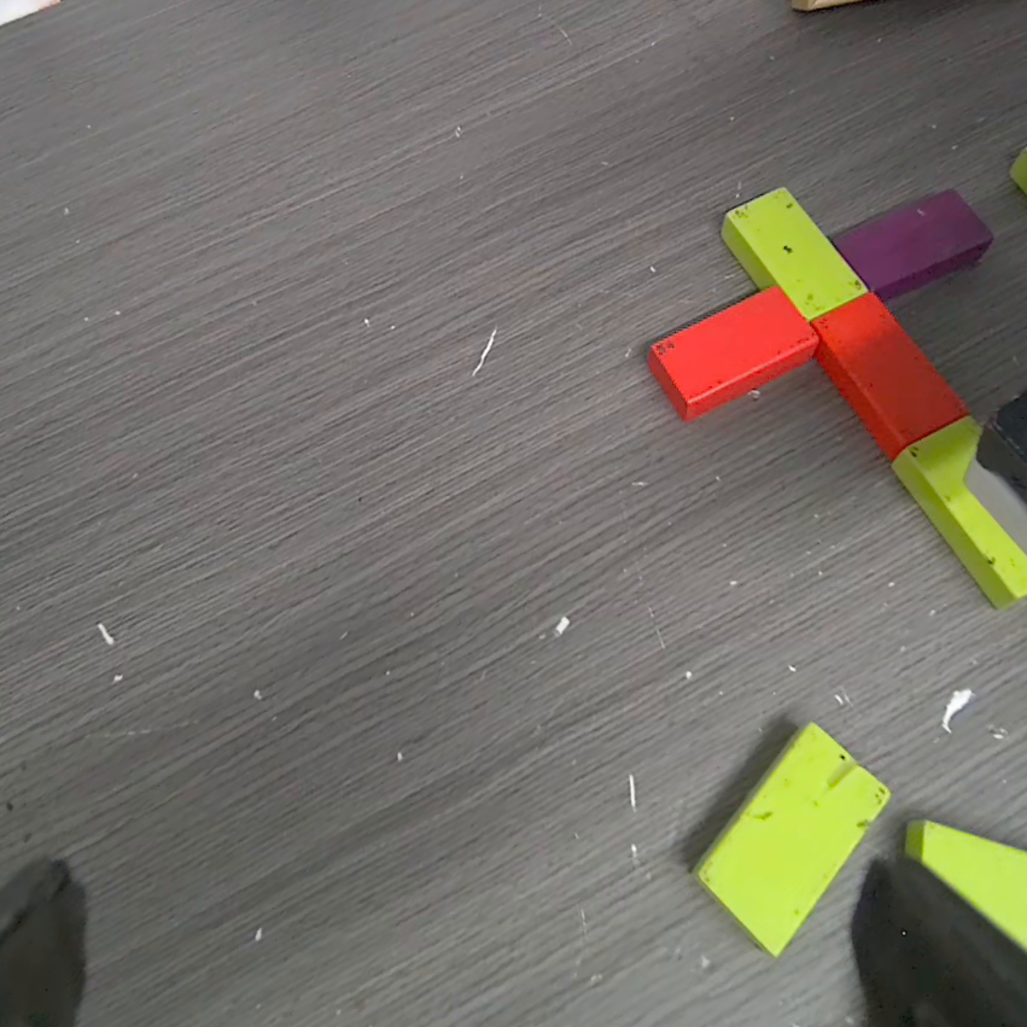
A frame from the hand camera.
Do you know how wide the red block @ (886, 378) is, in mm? 34 mm
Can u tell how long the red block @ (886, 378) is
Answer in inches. 2.2 in
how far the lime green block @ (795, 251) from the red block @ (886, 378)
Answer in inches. 2.5 in
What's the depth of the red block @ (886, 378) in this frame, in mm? 307 mm
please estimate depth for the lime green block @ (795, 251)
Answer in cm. 33.5 cm
